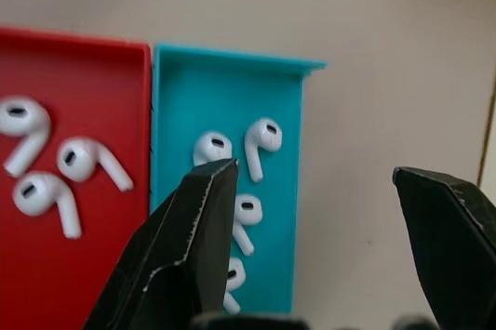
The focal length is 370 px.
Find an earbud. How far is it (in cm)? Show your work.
Pixel: (23, 118)
Edges: (25, 98), (25, 171)
Apparent size = 171 − 98 = 73 px
Physical size ≈ 2.7 cm
Distance = focal length × physical size / apparent size = 370 × 2.7 / 73 = 13.7 cm
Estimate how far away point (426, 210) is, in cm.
8.5
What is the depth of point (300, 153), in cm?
18.0
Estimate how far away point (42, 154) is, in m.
0.138
